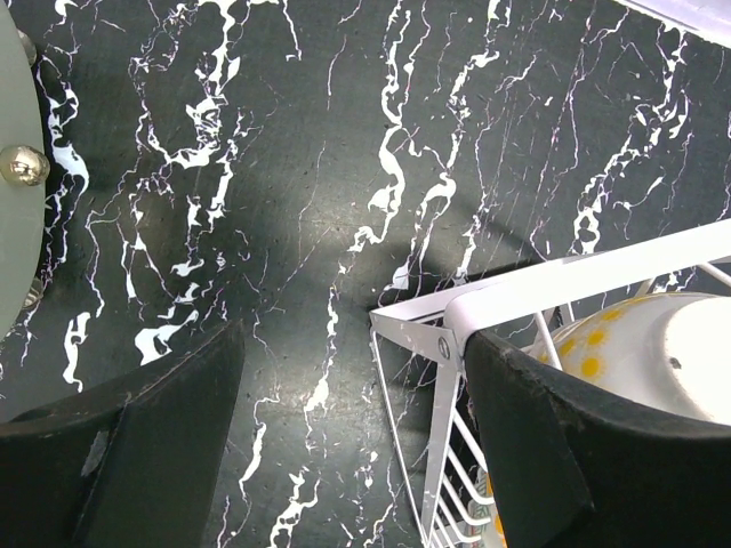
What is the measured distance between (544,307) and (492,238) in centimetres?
22.1

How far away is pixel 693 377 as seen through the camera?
0.414 feet

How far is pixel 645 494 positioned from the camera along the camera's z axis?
0.189 feet

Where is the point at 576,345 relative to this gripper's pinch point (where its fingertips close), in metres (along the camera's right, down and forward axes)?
(0.081, 0.006, 0.011)

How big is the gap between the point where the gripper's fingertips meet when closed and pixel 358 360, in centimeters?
20.1

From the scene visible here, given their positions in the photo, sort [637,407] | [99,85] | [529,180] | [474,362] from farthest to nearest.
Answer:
1. [529,180]
2. [99,85]
3. [474,362]
4. [637,407]

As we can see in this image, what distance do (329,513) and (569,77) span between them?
0.393 metres

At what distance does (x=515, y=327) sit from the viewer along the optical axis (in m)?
0.362

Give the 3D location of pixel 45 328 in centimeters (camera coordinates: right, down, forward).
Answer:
(-21.7, 3.6, 30.8)

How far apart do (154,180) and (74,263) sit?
7.9 centimetres

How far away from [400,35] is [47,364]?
34.5cm

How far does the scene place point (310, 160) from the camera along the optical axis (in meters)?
0.324

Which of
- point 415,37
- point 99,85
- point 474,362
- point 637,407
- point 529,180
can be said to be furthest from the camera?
point 529,180

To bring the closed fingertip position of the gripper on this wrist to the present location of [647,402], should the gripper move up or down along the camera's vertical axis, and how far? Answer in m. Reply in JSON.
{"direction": "down", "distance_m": 0.018}

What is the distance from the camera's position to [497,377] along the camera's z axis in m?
0.115

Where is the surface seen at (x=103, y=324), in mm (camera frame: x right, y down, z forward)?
(-179, 34, 314)

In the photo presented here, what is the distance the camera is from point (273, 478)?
1.133 ft

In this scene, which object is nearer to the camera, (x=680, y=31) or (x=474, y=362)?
(x=474, y=362)

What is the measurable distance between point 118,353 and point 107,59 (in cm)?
20.1

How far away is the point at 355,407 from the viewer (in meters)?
0.349

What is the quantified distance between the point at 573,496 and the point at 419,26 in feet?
1.098

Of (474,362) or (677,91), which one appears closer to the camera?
(474,362)

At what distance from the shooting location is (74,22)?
0.291 m

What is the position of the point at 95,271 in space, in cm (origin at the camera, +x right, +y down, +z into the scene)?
(-18.2, -0.4, 30.9)

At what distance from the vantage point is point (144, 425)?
81mm

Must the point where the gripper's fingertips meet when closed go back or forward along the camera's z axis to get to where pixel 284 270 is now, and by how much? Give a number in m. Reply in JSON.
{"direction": "forward", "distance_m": 0.180}

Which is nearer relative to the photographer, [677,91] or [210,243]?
[210,243]
